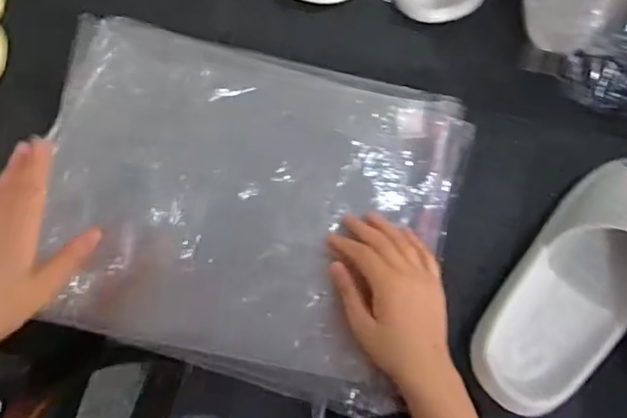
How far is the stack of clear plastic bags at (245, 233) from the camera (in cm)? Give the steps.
Endpoints: (46, 136), (439, 241)
Physical size ≈ 38.3 cm
Size in pixels = sqrt((439 - 46)^2 + (241 - 136)^2) = 407 px
Focal length ≈ 530 px
Depth = focal length * physical size / size in pixels = 530 * 38.3 / 407 = 49.9 cm
